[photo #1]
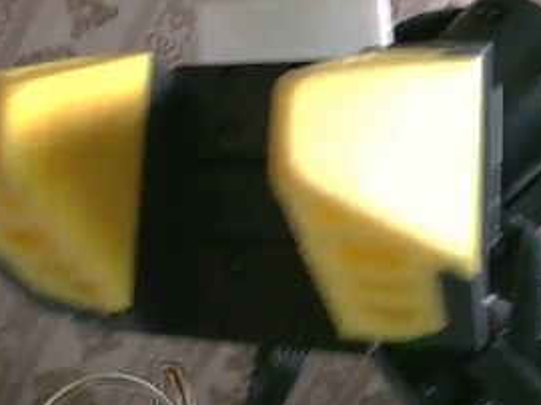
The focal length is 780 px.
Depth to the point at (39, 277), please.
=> 15.2 centimetres.
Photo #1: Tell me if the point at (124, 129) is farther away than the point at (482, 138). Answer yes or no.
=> Yes.
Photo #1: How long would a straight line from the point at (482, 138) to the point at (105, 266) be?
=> 7.6 centimetres.
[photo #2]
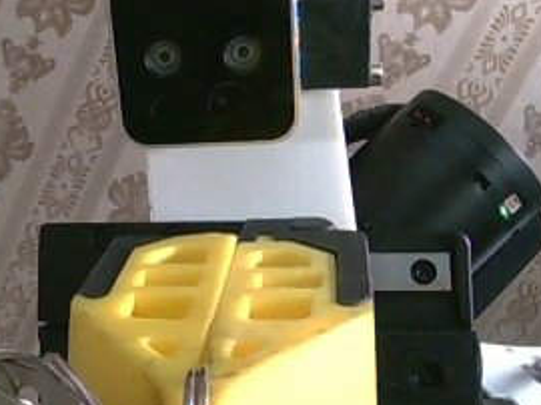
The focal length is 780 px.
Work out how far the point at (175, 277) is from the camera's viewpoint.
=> 14.1 centimetres.
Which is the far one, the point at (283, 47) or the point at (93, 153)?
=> The point at (93, 153).
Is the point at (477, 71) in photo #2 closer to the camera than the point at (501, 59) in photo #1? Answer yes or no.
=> No.
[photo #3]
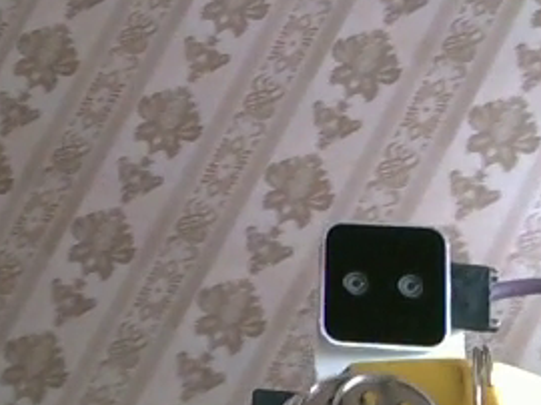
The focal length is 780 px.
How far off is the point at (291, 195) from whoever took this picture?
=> 74.8 centimetres.
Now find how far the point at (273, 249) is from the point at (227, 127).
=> 12.5 centimetres.
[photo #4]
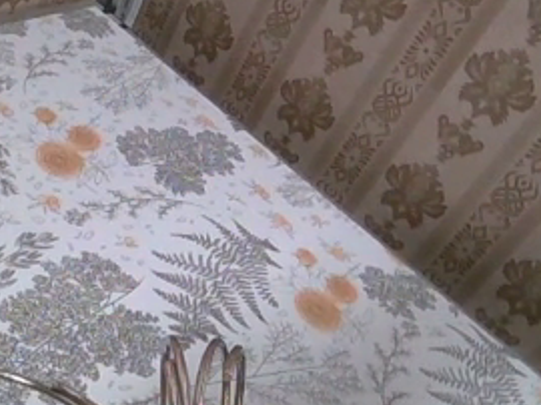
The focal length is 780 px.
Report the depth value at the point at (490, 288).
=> 78.6 centimetres.
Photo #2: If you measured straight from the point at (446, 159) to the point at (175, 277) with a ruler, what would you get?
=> 13.7 centimetres.
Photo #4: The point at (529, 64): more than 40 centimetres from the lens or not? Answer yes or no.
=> Yes.
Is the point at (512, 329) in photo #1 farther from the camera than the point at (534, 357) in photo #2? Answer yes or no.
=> No.
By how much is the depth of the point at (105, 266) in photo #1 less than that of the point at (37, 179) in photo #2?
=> 50.4 centimetres.
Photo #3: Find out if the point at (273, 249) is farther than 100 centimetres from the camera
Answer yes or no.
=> No.
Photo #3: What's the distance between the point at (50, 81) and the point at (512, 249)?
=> 46.6 centimetres.
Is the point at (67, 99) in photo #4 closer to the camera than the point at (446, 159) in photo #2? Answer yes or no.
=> No.
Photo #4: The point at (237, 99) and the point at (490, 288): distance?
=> 32.5 centimetres.
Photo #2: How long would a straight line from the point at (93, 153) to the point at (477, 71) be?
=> 33.2 centimetres.
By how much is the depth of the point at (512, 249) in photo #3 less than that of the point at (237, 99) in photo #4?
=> 12.3 centimetres.
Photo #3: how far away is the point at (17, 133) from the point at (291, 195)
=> 27.8 centimetres.
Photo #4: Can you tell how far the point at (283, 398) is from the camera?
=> 54.7 centimetres.
